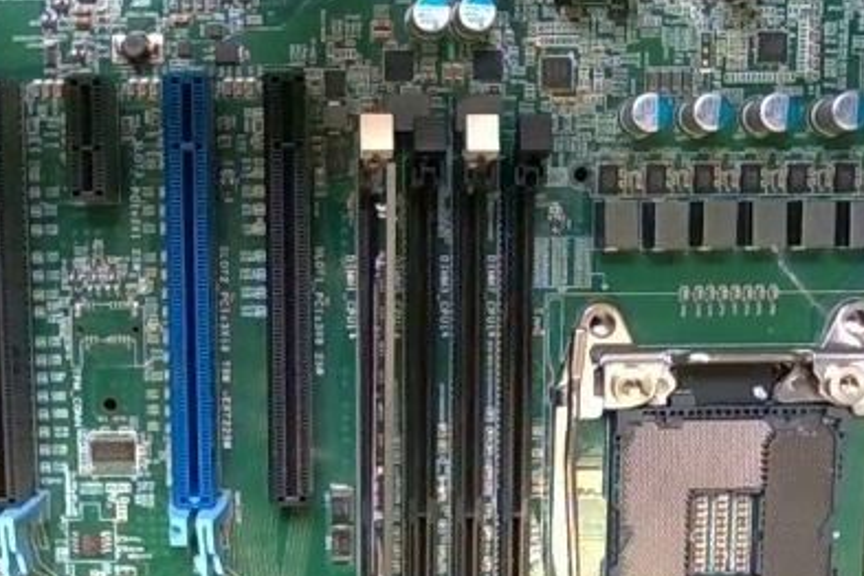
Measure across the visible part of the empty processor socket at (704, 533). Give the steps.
Actual size ≈ 4.9 cm
Edges: (613, 532), (830, 536)
Size in pixels = √((830 − 613)² + (536 − 532)²) = 217 px
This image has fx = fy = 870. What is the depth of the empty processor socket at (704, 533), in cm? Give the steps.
Depth = focal length × actual size / size in pixels = 870 × 4.9 / 217 = 19.6 cm
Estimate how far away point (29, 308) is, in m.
0.190
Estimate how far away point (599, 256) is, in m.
0.188
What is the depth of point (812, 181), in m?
0.187
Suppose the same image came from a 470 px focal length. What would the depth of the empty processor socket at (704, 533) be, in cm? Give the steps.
Depth = focal length × actual size / size in pixels = 470 × 4.9 / 217 = 10.6 cm
